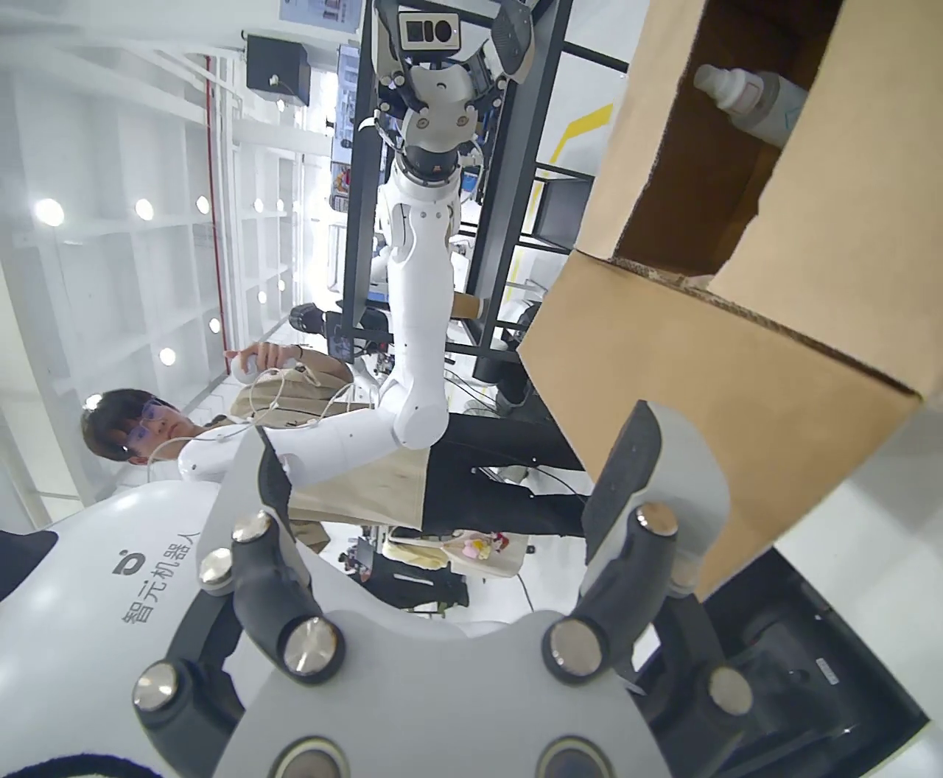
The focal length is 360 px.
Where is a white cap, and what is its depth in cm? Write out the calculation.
Location: (738, 90)
Edge pixels: (719, 107), (734, 68)
Apparent span = sqrt((734 - 719)^2 + (107 - 68)^2) = 42 px
Real span ≈ 2.5 cm
Depth = focal length * real span / apparent span = 360 * 2.5 / 42 = 21.4 cm
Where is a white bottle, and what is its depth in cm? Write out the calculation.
Location: (764, 104)
Edge pixels: (733, 123), (759, 72)
Apparent span = sqrt((759 - 733)^2 + (123 - 72)^2) = 57 px
Real span ≈ 3.4 cm
Depth = focal length * real span / apparent span = 360 * 3.4 / 57 = 21.5 cm
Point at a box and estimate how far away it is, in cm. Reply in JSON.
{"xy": [810, 344], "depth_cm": 14.1}
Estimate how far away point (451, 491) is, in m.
1.02
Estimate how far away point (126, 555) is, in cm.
26.0
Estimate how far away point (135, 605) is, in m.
0.23
